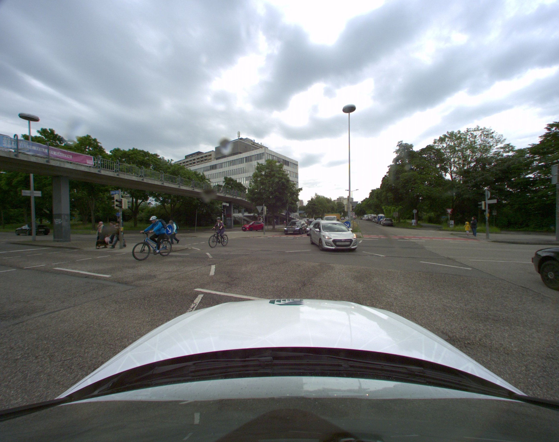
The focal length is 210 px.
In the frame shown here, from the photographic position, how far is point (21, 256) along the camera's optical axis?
9888 mm

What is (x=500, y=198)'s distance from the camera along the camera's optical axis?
25.9m

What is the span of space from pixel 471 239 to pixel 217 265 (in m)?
18.4

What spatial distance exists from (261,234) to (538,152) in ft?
104

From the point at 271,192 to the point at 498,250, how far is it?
63.9 ft

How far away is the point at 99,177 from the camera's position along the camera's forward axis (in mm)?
17264

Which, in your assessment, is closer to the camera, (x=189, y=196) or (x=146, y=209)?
(x=189, y=196)

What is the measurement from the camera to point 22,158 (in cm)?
1276

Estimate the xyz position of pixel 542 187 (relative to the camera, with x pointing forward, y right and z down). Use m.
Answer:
(23.04, 28.50, -3.55)

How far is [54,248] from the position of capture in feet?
42.5

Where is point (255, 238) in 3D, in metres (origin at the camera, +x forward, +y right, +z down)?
(17.82, -2.36, 1.58)

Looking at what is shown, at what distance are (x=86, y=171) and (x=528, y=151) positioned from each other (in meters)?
43.0

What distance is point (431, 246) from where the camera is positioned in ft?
37.3

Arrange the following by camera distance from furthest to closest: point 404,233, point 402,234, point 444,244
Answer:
point 404,233, point 402,234, point 444,244

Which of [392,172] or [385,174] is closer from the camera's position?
[392,172]

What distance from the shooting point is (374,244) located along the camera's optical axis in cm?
1236

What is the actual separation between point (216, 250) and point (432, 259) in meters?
9.57

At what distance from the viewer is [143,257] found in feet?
27.7

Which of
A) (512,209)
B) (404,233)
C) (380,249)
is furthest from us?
(512,209)

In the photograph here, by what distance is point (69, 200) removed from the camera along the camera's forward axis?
15772 millimetres

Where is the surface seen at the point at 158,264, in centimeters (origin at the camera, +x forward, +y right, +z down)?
(742, -443, 157)

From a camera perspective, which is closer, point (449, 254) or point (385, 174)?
point (449, 254)

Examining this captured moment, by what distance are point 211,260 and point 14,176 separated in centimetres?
4274
